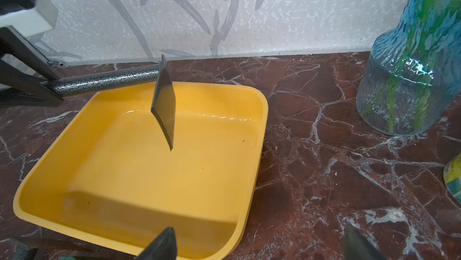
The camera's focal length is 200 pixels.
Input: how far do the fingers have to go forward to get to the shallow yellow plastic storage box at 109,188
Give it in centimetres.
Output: Around 20.5 centimetres
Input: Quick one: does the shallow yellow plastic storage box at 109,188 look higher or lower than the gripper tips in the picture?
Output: Higher
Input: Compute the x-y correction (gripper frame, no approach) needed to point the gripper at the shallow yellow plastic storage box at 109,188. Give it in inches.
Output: 10.4 inches to the left and 6.8 inches down
